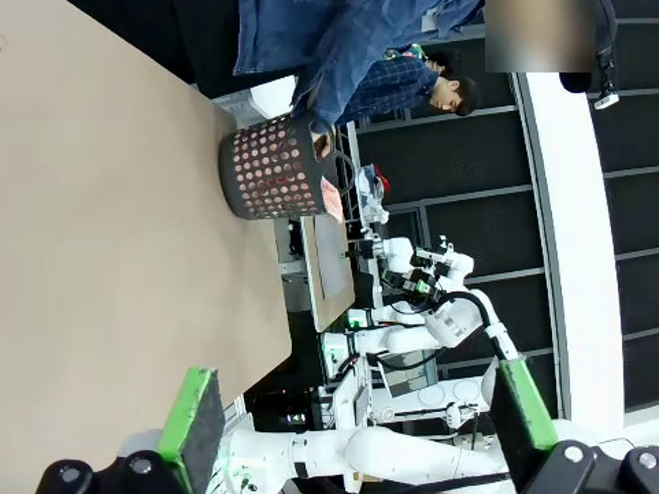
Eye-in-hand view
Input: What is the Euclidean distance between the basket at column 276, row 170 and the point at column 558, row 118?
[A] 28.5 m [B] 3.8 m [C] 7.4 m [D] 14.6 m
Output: [B] 3.8 m
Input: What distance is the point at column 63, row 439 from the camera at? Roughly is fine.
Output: 0.4 m.
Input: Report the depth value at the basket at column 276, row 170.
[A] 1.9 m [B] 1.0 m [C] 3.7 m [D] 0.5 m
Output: [B] 1.0 m
